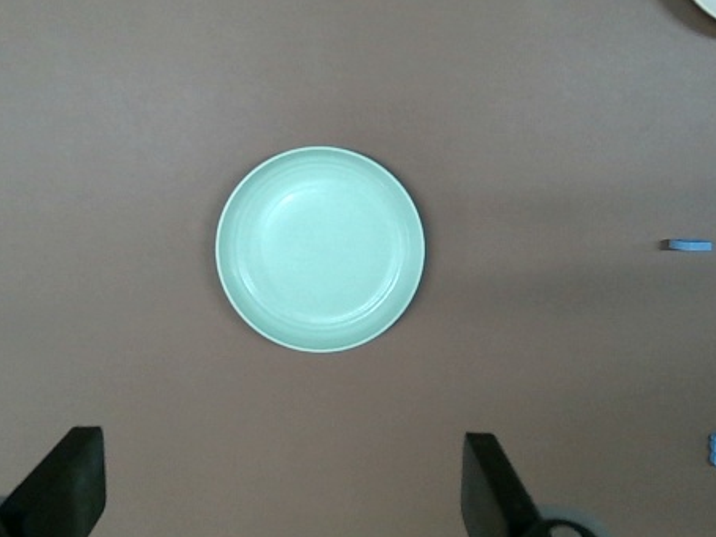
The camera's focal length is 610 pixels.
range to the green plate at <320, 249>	23.8 inches
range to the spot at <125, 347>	24.5 inches
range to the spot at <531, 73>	23.1 inches
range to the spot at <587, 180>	23.9 inches
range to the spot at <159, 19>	22.1 inches
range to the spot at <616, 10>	22.8 inches
